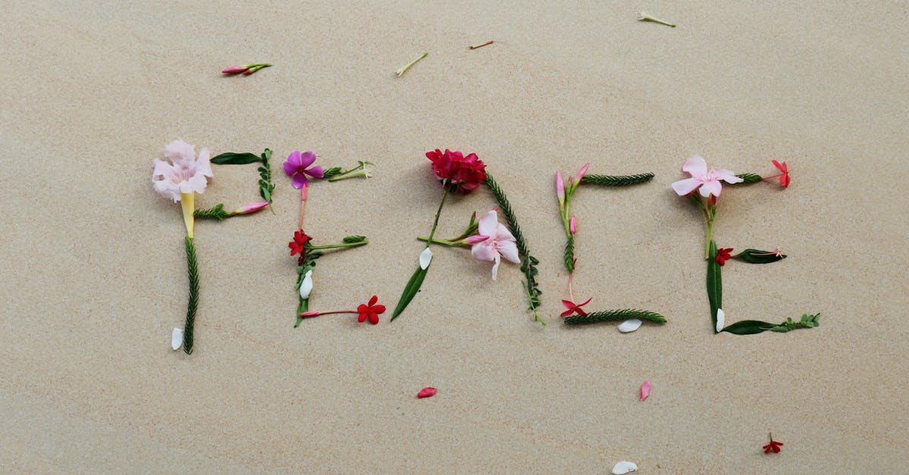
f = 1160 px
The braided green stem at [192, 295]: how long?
About 11.1 cm

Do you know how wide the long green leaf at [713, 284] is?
About 1.4 cm

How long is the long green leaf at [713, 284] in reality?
About 9.0 cm

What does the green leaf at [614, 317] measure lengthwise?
About 9.6 cm

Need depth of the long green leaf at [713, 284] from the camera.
About 113.7 cm

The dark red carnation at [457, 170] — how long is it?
About 6.1 cm

